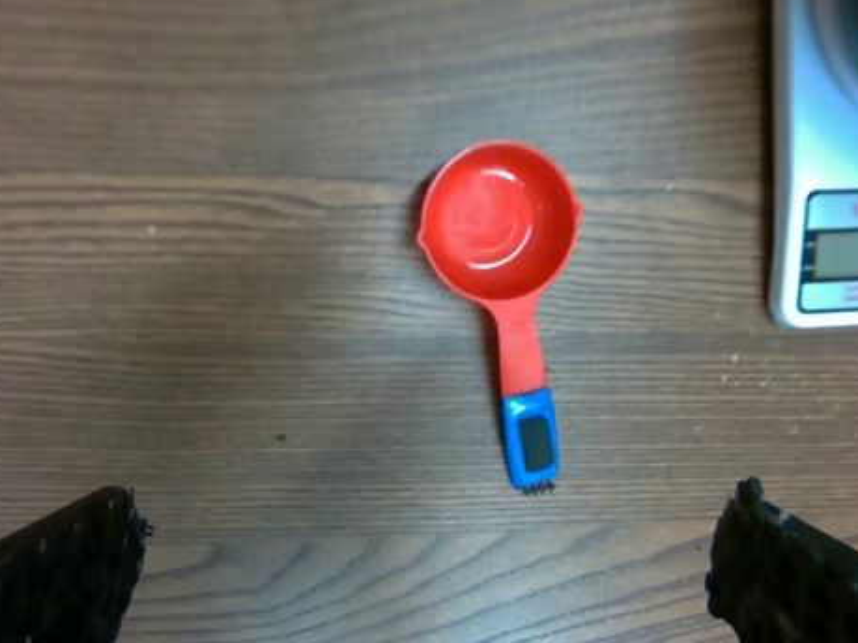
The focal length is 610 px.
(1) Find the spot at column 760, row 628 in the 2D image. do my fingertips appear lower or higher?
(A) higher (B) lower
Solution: A
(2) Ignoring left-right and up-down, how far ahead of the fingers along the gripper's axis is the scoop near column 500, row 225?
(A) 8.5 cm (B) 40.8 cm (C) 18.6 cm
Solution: C
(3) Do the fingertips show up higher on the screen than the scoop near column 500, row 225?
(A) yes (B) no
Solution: B
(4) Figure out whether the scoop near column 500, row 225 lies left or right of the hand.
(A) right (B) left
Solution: A
